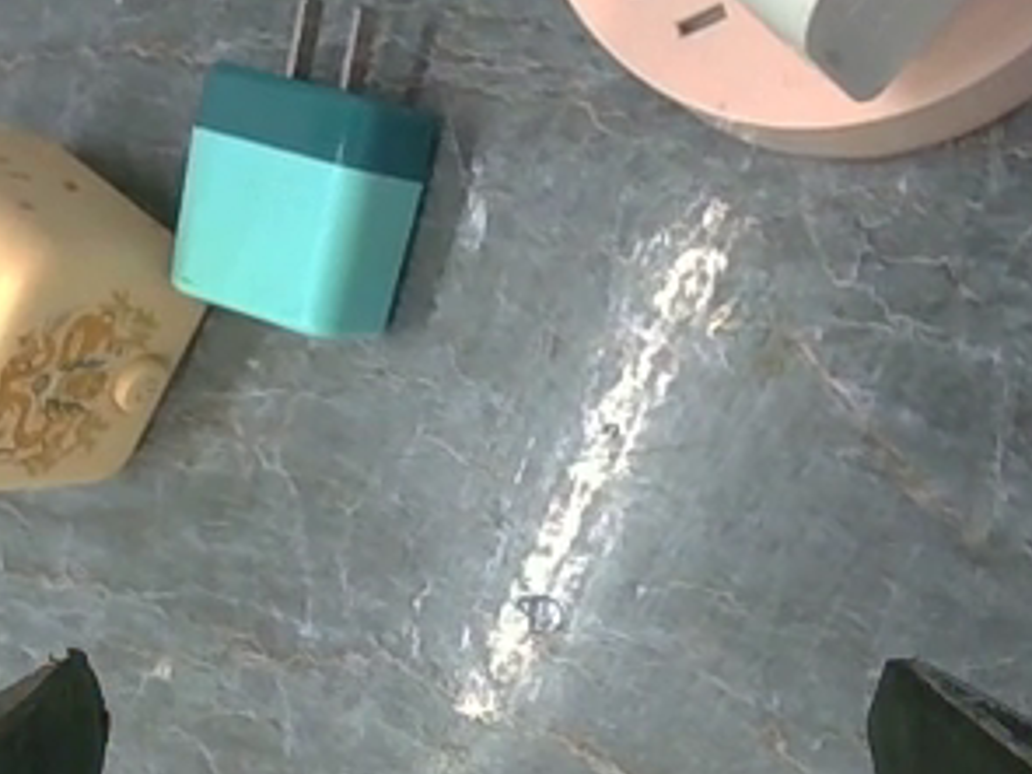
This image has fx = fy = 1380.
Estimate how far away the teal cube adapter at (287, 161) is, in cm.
25.9
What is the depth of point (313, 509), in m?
0.288
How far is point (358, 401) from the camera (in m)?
0.281
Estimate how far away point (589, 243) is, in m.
0.257
